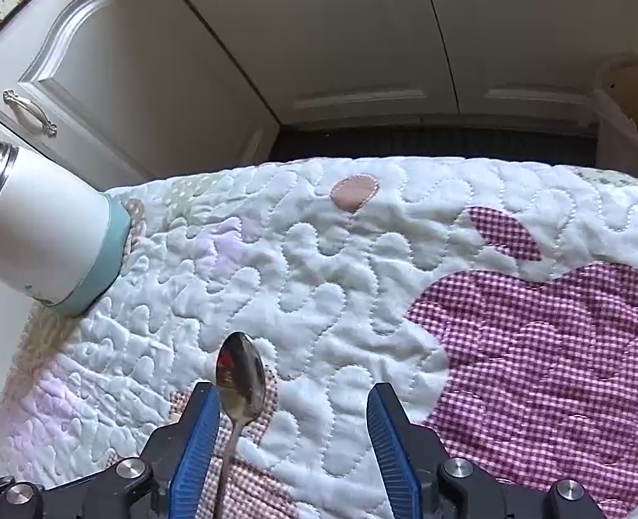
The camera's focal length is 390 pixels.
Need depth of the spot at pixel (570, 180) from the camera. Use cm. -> About 15.6cm
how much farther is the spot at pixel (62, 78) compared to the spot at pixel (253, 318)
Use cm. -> About 25.9cm
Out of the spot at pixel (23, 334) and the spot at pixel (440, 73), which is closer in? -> The spot at pixel (23, 334)
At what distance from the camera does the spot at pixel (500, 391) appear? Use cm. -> About 13.4cm
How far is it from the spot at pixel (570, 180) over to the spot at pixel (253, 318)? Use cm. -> About 17.4cm
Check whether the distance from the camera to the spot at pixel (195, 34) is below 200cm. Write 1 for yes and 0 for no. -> 1
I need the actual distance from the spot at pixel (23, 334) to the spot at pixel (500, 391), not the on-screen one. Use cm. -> About 39.2cm
